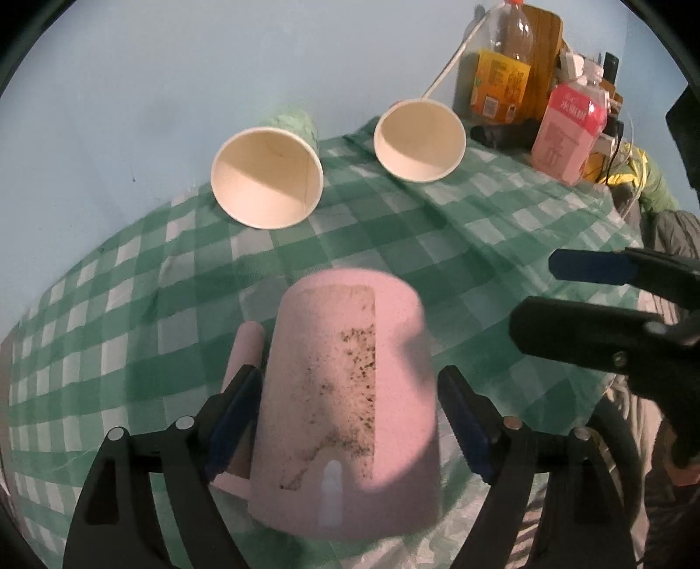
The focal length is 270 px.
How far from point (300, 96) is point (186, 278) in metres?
0.227

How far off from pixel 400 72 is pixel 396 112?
0.146 m

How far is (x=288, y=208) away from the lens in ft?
0.705

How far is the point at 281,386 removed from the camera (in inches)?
3.24

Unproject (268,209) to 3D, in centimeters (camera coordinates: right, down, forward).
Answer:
(-6.8, -7.3, 21.5)

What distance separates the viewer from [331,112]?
0.892 feet

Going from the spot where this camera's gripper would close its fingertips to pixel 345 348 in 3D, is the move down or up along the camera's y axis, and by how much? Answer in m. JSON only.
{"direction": "up", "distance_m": 0.018}

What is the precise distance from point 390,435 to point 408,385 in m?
0.018

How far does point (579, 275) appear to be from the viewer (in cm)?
11.3

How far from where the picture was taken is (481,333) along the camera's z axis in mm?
157

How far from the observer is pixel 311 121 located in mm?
219

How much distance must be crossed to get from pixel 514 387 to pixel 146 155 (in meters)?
0.371

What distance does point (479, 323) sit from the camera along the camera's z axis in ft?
0.527

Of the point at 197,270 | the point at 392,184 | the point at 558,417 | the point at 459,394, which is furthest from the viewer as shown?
the point at 392,184

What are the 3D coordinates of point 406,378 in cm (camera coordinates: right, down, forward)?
(1.8, 2.6, 8.0)

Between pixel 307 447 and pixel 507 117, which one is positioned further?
pixel 507 117

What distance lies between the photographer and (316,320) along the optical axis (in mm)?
90

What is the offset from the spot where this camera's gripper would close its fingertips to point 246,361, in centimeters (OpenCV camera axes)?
(-5.3, 0.0, 0.1)

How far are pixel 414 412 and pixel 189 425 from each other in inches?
2.77

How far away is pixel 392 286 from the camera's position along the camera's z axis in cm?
9.9

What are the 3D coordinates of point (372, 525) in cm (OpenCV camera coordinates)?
(0.6, 5.9, 5.0)

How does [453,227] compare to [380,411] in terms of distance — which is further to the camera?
[453,227]

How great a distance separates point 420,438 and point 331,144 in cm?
31.4

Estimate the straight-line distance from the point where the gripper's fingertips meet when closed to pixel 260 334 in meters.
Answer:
0.053

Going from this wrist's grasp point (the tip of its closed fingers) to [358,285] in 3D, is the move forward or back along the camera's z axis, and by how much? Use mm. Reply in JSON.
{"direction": "back", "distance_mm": 35}

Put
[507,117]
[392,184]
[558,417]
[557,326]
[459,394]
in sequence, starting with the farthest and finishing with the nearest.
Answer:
[507,117], [392,184], [558,417], [459,394], [557,326]

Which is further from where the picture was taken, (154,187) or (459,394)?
(154,187)
